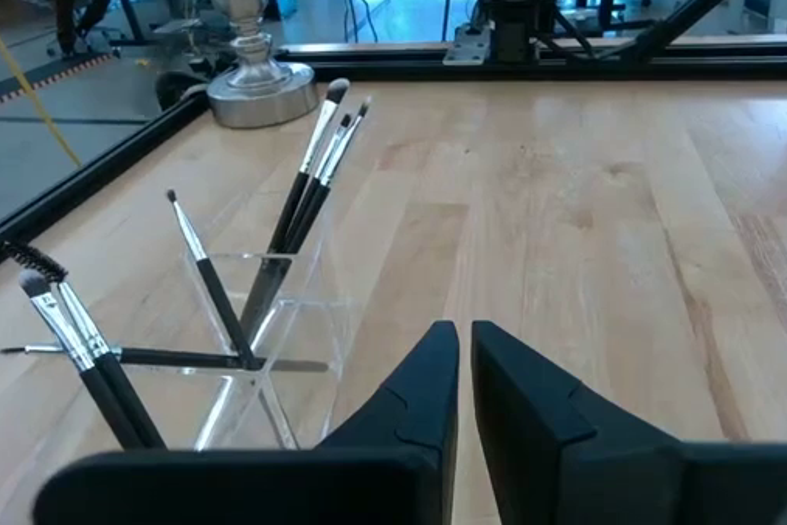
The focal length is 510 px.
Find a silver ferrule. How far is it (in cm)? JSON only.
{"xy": [44, 302], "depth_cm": 17.3}
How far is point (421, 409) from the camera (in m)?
0.067
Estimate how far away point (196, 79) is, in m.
0.655
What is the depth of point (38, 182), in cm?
250.9
